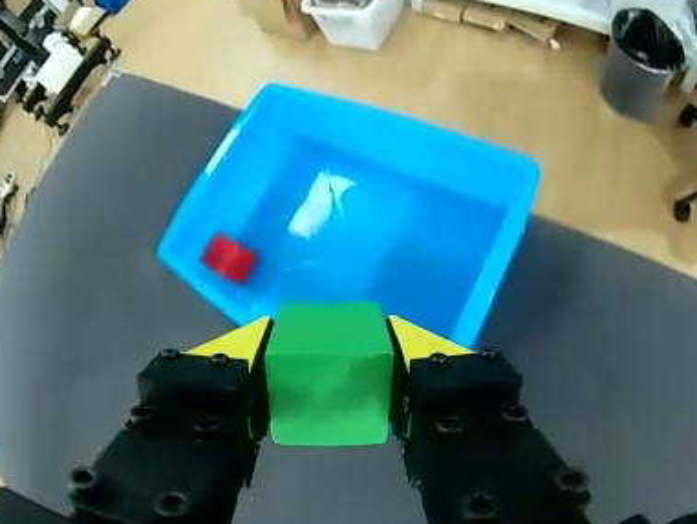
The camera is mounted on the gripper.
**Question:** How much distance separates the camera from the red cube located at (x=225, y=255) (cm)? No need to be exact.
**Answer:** 30

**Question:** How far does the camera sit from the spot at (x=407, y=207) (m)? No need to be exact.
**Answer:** 0.29

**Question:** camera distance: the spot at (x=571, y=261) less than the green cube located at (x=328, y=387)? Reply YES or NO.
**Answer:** NO

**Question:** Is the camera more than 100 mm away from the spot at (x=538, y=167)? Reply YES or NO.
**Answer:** YES

